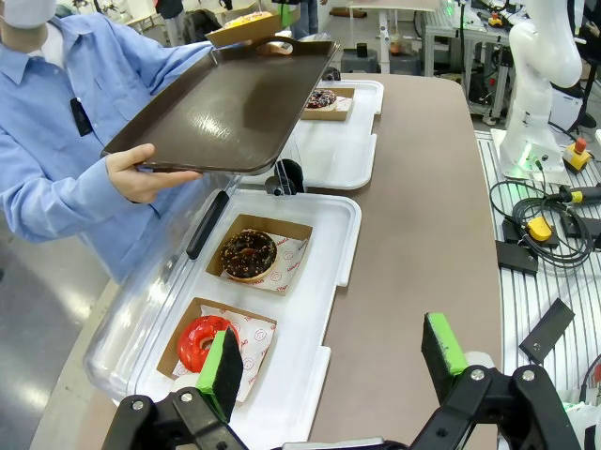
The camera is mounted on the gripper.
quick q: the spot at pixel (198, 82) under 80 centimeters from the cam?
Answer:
yes
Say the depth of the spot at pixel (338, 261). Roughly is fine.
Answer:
about 54 centimeters
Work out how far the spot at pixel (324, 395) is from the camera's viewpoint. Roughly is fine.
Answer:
about 41 centimeters
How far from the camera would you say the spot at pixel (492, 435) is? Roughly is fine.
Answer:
about 33 centimeters
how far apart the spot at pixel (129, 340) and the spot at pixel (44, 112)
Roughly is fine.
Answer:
about 43 centimeters
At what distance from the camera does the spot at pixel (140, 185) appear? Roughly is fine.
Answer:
about 40 centimeters
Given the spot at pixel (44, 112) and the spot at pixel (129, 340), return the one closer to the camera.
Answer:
the spot at pixel (129, 340)
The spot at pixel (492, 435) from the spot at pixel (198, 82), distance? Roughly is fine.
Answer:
about 76 centimeters
